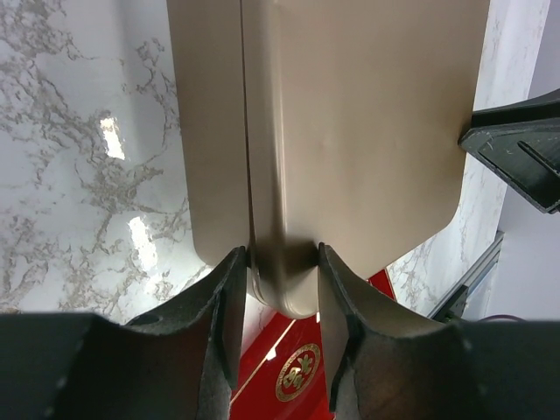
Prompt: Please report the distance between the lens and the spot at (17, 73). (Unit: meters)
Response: Around 0.118 meters.

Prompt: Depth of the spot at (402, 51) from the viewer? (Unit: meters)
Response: Around 0.155 meters.

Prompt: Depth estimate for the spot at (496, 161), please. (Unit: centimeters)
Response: Around 23.5 centimeters.

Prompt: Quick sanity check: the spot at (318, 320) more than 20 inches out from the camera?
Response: No.

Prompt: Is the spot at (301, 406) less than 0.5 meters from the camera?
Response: Yes.

